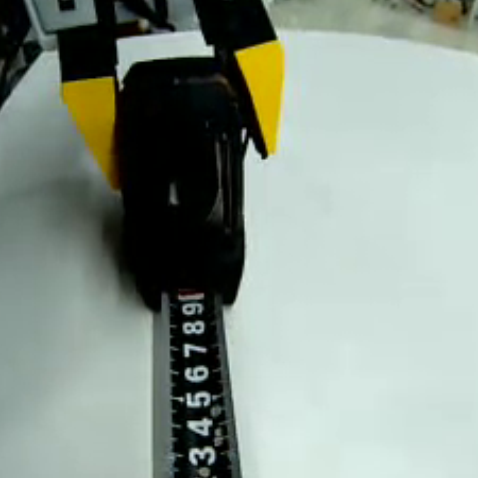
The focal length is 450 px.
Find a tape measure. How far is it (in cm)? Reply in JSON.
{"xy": [200, 464], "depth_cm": 13.2}
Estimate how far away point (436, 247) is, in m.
0.20
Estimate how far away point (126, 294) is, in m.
0.19
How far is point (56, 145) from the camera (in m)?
0.27
